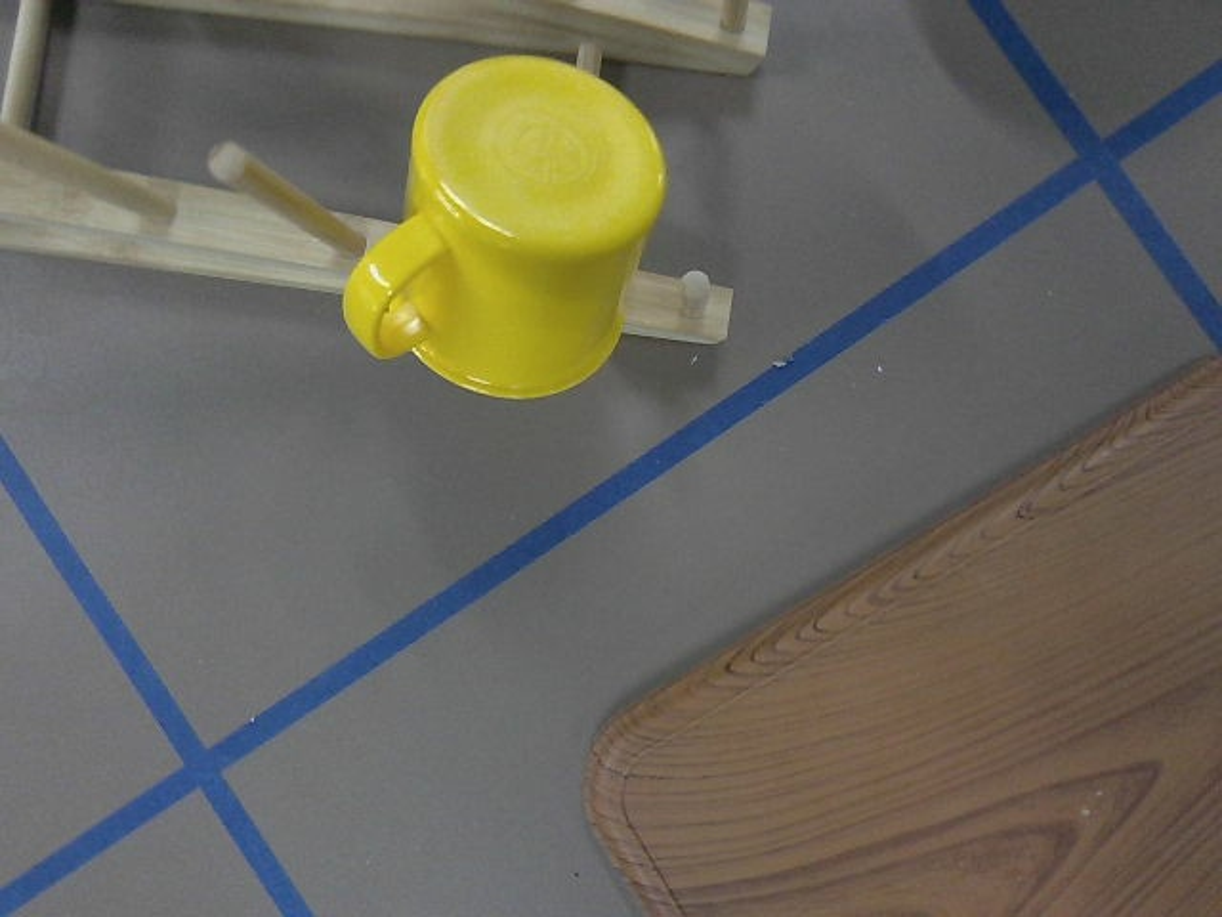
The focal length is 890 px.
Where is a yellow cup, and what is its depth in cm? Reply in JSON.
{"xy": [537, 176], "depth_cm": 22.1}
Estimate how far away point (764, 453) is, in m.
0.325
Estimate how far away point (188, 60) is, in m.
0.335
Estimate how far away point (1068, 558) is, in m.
0.305
